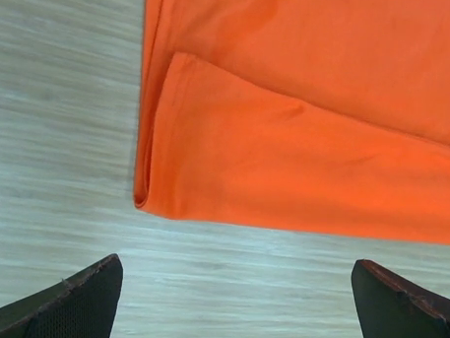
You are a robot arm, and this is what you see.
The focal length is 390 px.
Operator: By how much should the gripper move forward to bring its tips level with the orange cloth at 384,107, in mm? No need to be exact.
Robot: It's 210 millimetres.
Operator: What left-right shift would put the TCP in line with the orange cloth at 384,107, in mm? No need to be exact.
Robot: Just about 125 millimetres to the right.
